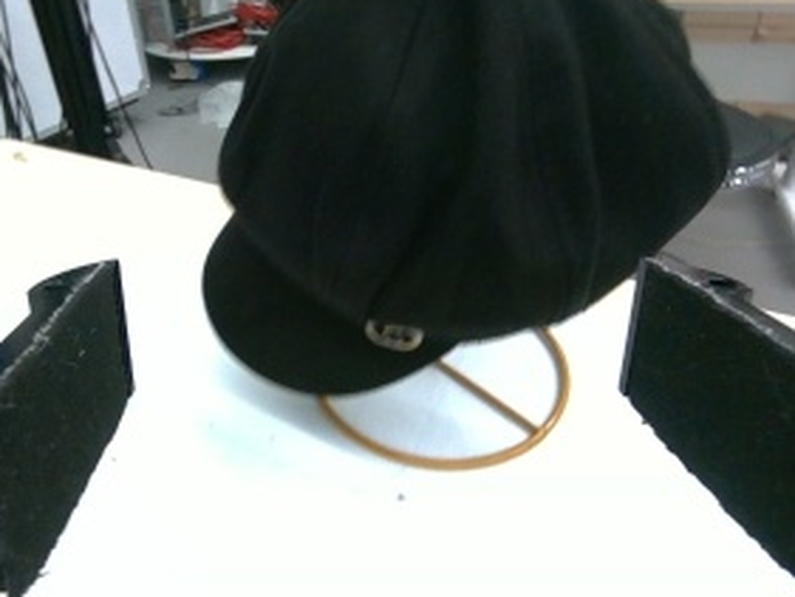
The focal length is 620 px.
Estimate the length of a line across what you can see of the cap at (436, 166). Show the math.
True size ≈ 15.9 cm
Endpoints: (285, 15), (579, 309)
Apparent size = √((579 - 285)² + (309 - 15)²) = 416 px
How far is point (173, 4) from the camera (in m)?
2.98
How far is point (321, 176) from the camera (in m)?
0.23
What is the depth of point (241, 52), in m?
2.84
